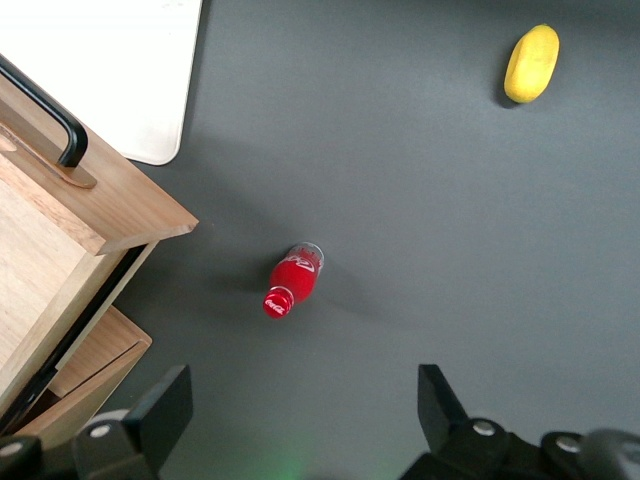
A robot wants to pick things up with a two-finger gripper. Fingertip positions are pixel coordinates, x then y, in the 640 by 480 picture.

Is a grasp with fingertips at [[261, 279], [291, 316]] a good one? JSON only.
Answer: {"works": true}

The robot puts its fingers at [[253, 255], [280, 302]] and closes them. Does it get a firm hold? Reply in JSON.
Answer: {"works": false, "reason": "finger_hits_object"}

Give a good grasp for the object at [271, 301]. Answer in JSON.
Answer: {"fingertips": [[261, 284], [302, 307]]}

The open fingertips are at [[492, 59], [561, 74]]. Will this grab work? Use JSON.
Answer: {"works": true}

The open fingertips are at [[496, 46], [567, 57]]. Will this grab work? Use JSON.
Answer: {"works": true}

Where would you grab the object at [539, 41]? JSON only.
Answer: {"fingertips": [[496, 56], [556, 78]]}

